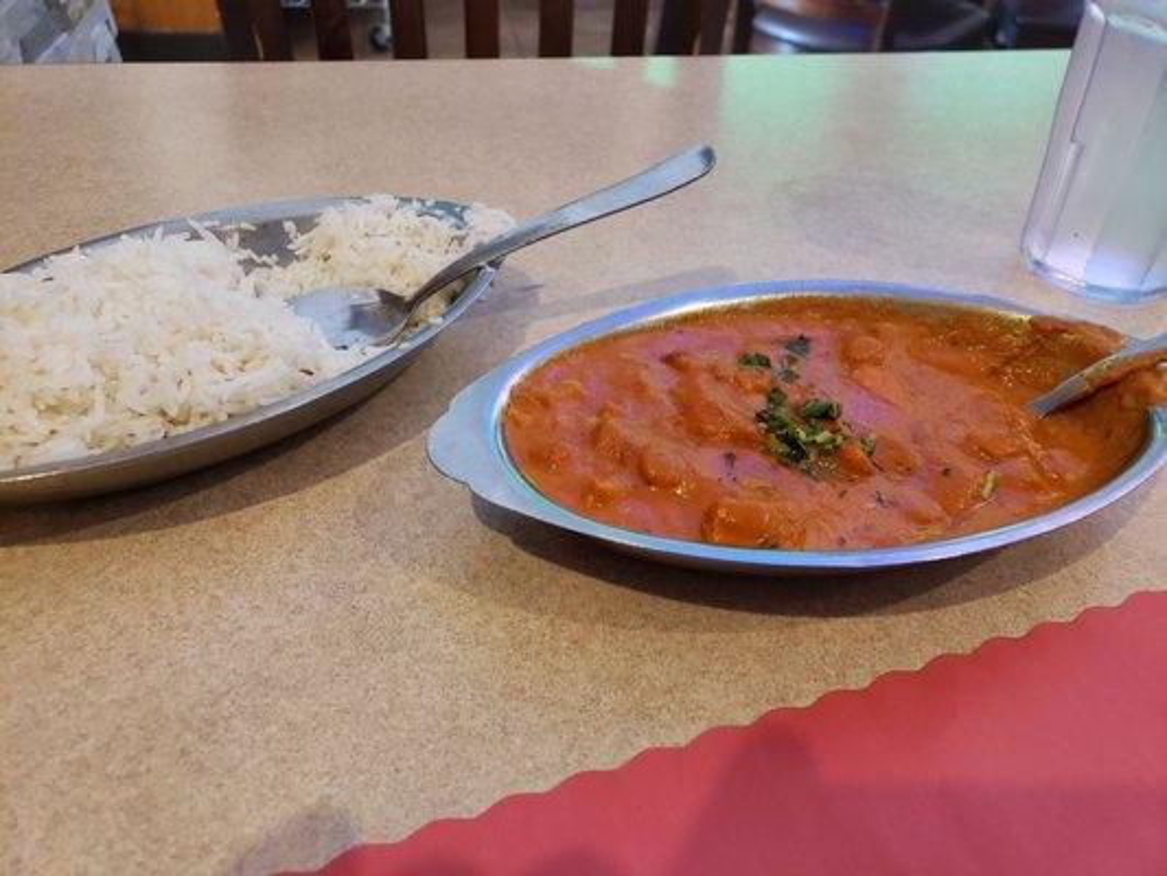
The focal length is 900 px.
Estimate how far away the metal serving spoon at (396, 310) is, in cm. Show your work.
Edges: (299, 316), (715, 157)
True size parallel to the image plane ~ 17.5 cm
Size in the image = sqrt((715 - 299)**2 + (316 - 157)**2) = 445 px
Depth = focal length * true size / size in the image = 900 * 17.5 / 445 = 35.4 cm
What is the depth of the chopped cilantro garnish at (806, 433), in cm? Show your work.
Edges: (756, 413), (843, 443)
True size parallel to the image plane ~ 2.9 cm
Size in the image = sqrt((843 - 756)**2 + (443 - 413)**2) = 92 px
Depth = focal length * true size / size in the image = 900 * 2.9 / 92 = 28.4 cm
